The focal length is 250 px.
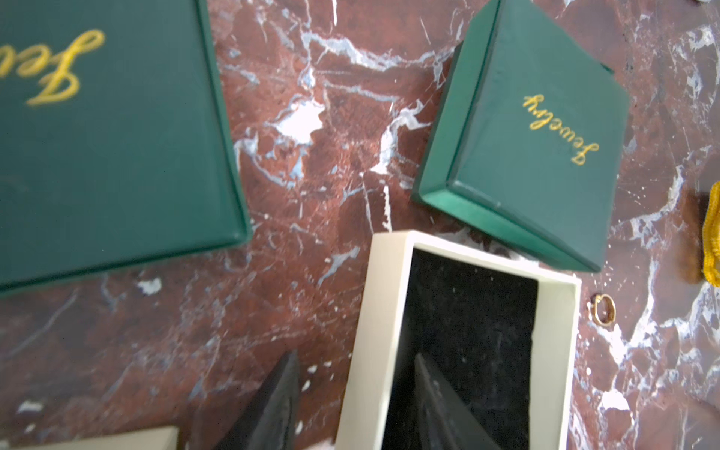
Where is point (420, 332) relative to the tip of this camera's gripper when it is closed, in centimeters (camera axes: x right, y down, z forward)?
(2.4, -1.1, 0.3)

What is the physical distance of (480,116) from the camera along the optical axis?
3.54 inches

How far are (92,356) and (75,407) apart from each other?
14 mm

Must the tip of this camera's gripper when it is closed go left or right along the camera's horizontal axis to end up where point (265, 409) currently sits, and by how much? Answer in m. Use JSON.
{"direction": "left", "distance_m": 0.025}

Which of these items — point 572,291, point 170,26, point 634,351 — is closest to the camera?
point 170,26

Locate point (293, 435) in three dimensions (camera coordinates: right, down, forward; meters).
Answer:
(-0.024, 0.075, 0.096)

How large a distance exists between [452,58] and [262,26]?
0.094m

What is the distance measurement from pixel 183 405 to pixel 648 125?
1.074 ft

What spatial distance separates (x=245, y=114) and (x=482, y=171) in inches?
3.57

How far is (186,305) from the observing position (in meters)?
0.089

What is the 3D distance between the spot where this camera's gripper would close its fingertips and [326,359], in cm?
1.5

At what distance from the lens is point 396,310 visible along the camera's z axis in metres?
0.082

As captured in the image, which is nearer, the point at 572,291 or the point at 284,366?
the point at 284,366

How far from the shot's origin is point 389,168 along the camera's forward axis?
118 mm

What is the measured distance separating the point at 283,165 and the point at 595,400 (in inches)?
8.74

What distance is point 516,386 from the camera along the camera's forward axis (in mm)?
108

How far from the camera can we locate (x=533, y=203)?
9.5cm

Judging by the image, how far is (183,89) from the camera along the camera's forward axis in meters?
0.061

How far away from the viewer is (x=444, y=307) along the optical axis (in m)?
0.102

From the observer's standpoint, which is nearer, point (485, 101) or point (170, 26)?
point (170, 26)

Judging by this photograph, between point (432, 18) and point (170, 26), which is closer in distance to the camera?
point (170, 26)

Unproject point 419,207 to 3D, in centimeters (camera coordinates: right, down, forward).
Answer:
(3.0, -0.7, 12.2)

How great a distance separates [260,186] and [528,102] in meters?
0.108

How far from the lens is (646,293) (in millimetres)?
179

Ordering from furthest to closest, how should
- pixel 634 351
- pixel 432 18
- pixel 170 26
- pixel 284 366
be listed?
pixel 634 351, pixel 432 18, pixel 284 366, pixel 170 26

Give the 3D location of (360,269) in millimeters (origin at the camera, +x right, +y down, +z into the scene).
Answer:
(1, 19, 110)

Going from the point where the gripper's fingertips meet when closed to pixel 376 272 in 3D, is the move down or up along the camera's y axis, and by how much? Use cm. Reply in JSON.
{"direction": "up", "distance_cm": 3.3}
